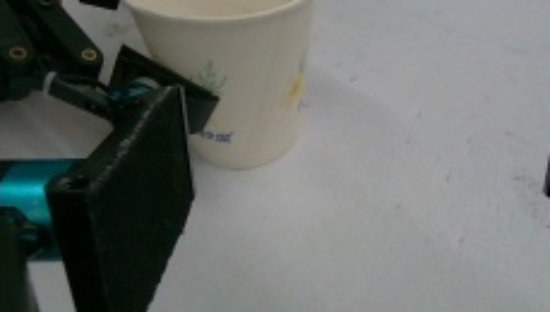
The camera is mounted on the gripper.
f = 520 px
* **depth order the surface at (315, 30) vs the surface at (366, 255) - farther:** surface at (315, 30)
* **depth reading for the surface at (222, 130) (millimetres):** 220
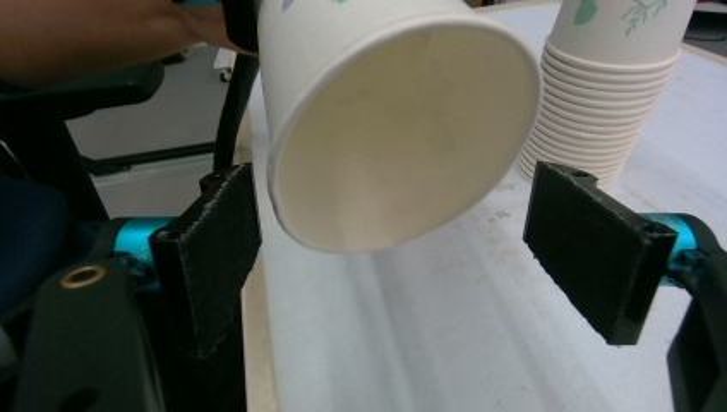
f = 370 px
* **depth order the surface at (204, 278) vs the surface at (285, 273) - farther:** surface at (285, 273)
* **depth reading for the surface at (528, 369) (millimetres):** 178
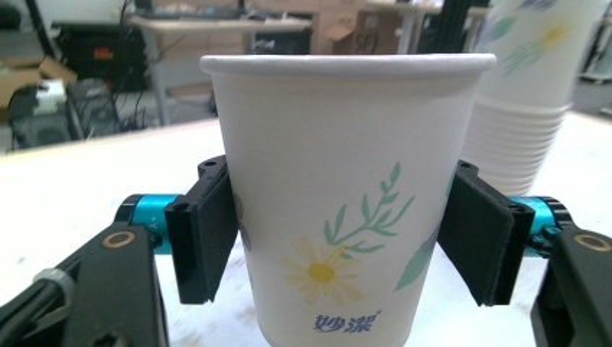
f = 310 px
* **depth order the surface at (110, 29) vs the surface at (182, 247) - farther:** surface at (110, 29)
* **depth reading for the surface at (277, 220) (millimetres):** 76
